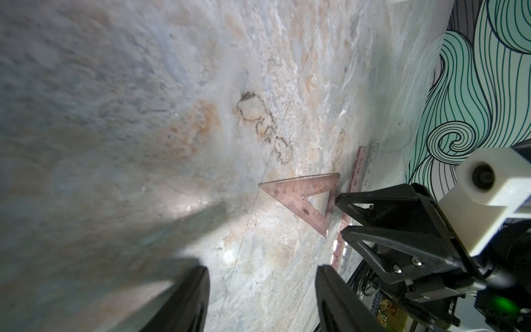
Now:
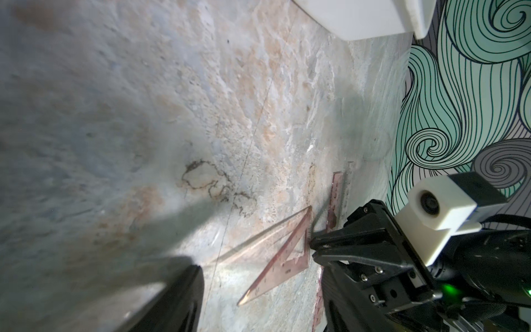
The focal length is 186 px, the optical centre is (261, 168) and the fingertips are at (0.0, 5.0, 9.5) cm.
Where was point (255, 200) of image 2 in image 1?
[291, 150]
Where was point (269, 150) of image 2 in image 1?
[308, 102]
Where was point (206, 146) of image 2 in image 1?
[259, 79]
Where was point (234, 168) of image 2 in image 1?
[278, 110]
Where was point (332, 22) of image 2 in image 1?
out of view
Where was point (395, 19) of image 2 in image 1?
out of view
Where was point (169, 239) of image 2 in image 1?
[221, 163]
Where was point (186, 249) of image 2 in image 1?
[233, 178]
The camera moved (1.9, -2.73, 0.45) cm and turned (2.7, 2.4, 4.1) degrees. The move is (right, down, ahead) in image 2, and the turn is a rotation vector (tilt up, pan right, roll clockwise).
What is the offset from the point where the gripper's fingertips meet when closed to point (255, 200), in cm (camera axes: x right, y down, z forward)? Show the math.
Match in image 1: (291, 150)
Lens distortion: small
Without the rotation = (291, 150) rotated by (-2.7, -2.4, -4.1) degrees = (282, 157)
Disparity in y = 157 - 200 = -43 px
Pixels from centre = 157 - 168 = -11 px
Depth = (focal length * move down - pixels from centre * move ahead) / disparity = (186 * (-2.73) - (-11) * 0.45) / (-43) = (-507.78 - (-4.95)) / (-43) = -502.83 / (-43) = 11.7 cm
Right of the camera = (x - centre x) * depth / focal length = (255 - 261) * 11.7 / 186 = -0.4 cm
Down from the camera = (y - centre y) * depth / focal length = (200 - 168) * 11.7 / 186 = 2.0 cm
From the fingertips = (right, down, depth) - fingertips = (-0.4, 2.0, 11.7) - (0.0, 5.0, 9.5) = (-0.4, -3.0, 2.2) cm
Between the fingers? no
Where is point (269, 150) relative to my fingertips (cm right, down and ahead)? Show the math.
Match in image 1: (308, 102)
Lens distortion: small, but non-square pixels can throw off triangulation
Depth ≈ 12.9 cm
Right of the camera = (x - centre x) * depth / focal length = (269 - 261) * 12.9 / 186 = 0.6 cm
Down from the camera = (y - centre y) * depth / focal length = (150 - 168) * 12.9 / 186 = -1.2 cm
From the fingertips = (right, down, depth) - fingertips = (0.6, -1.2, 12.9) - (0.0, 5.0, 9.5) = (0.6, -6.2, 3.4) cm
Between the fingers? no
